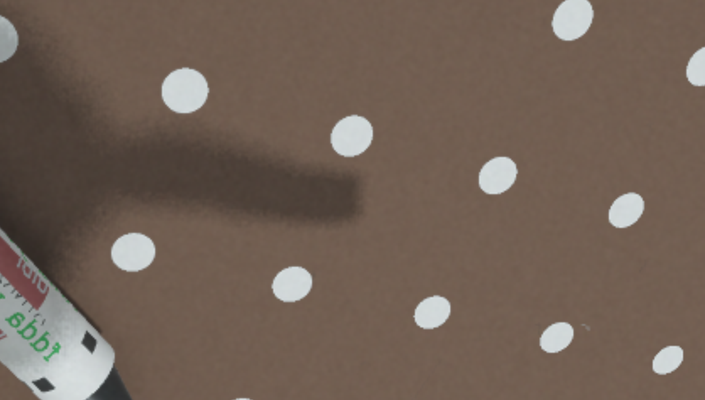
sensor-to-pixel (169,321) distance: 21 centimeters.
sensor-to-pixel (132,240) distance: 20 centimeters.
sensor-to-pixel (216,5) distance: 19 centimeters.
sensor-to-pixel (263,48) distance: 19 centimeters.
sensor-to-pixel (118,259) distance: 20 centimeters.
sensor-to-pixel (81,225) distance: 20 centimeters.
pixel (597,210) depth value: 23 centimeters.
